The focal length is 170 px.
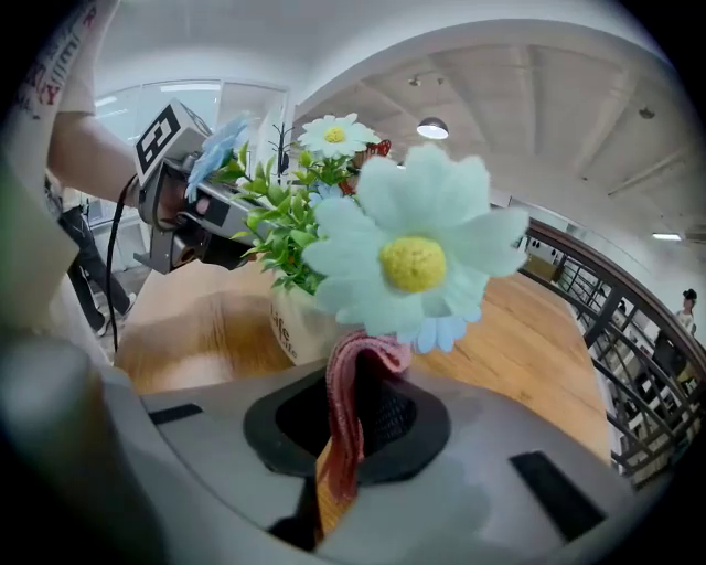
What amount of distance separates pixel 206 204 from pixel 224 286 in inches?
6.21

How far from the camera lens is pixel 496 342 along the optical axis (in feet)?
0.611

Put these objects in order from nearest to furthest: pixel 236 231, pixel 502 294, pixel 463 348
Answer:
pixel 236 231
pixel 463 348
pixel 502 294

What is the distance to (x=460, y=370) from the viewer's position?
15.1 centimetres

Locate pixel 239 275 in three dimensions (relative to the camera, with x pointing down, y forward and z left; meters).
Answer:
(-0.004, 0.244, 0.187)

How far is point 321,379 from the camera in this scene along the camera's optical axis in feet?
0.248

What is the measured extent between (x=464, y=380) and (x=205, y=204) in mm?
284

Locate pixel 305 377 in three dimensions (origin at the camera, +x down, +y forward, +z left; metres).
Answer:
(0.050, 0.075, 0.025)

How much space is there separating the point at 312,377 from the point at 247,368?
9.5cm

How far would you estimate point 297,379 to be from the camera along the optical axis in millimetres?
74

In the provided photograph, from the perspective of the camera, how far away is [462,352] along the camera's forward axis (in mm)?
172

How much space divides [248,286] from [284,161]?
2.376 meters

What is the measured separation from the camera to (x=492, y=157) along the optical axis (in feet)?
10.466

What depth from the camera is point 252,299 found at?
20.2 cm

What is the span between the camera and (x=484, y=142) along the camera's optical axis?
2.993 m

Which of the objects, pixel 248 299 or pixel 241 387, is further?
pixel 248 299

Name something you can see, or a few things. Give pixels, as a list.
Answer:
- cloth (343,435)

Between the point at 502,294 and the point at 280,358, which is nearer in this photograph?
the point at 280,358
